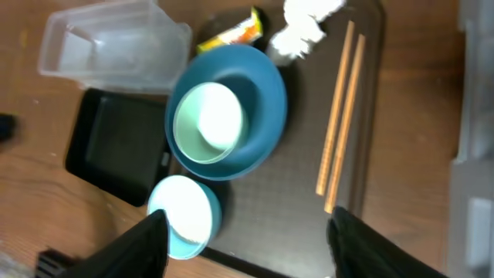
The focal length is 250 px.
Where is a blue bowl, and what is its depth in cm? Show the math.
Location: (235, 66)
Endpoints: (196, 175), (258, 51)
Apparent span = √((258 - 196)² + (175 - 51)²) = 139 px
True span ≈ 20.1 cm
Depth = focal length · true span / apparent span = 250 · 20.1 / 139 = 36.2 cm
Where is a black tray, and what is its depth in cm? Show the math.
Location: (119, 155)
Endpoints: (109, 192), (135, 97)
Apparent span = √((135 - 109)² + (192 - 97)²) = 98 px
True span ≈ 20.2 cm
Depth = focal length · true span / apparent span = 250 · 20.2 / 98 = 51.5 cm
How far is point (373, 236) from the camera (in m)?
0.069
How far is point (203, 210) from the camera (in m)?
0.385
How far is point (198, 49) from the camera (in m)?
0.439
